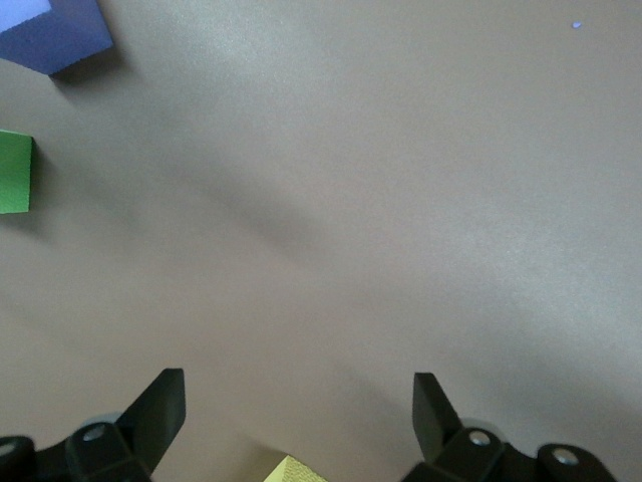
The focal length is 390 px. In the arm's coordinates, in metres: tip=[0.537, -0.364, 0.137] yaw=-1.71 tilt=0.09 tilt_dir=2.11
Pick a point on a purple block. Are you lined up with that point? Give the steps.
Purple block: at (47, 35)
Spot straight below the gripper: (324, 298)
Gap right in the picture ≈ -0.172 m
Gap up in the picture ≈ 0.187 m
Picture right, in the arm's axes = (cos(yaw), sin(yaw)) = (cos(-1.71), sin(-1.71)) = (-0.139, -0.990)
Picture up, in the arm's axes = (-sin(yaw), cos(yaw)) = (0.990, -0.139)
Move = gap right * picture right + gap up * picture up = -0.172 * (-0.139, -0.990) + 0.187 * (0.990, -0.139) = (0.209, 0.144) m
Goal = tip + move = (0.537, -0.364) + (0.209, 0.144) = (0.746, -0.220) m
Length of the move = sqrt(0.209^2 + 0.144^2) = 0.254 m
Lined up (within 0.02 m)? 0.254 >= 0.02, so no
